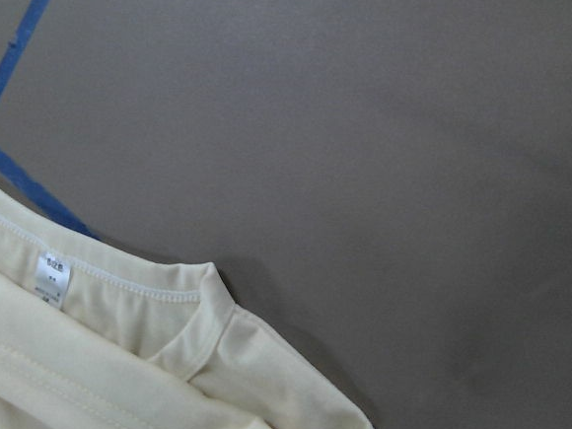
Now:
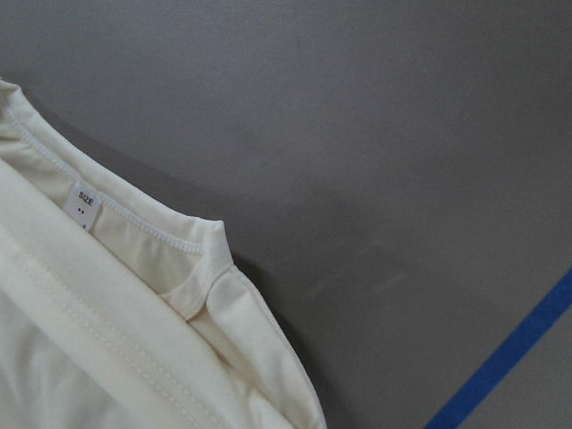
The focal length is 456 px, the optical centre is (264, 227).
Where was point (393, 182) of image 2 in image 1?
out of view
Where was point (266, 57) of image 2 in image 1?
[539, 139]
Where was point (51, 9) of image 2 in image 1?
[215, 87]
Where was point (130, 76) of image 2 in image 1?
[329, 171]
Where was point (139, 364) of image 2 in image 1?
out of view
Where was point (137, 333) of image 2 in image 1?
out of view
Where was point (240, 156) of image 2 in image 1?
[504, 280]
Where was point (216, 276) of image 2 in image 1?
moved
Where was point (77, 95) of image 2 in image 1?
[255, 196]
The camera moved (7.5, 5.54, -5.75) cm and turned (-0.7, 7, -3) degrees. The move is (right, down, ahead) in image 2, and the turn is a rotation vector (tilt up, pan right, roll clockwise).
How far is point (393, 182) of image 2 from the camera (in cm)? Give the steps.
Match in image 1: out of view, so can't triangulate
Estimated depth ~ 20.9 cm
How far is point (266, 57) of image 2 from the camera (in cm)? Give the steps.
Match in image 1: (539, 139)
Lens distortion: small
Without the rotation = (539, 139) rotated by (0.7, -7, 3) degrees = (472, 151)
Parallax in x = 472 - 266 = 206 px
Pixels from centre = 472 - 264 = 208 px
Depth = (focal length * move right - pixels from centre * move ahead) / parallax = (456 * 7.5 - 208 * (-5.75)) / 206 = (3420 - (-1196)) / 206 = 4616 / 206 = 22.4 cm
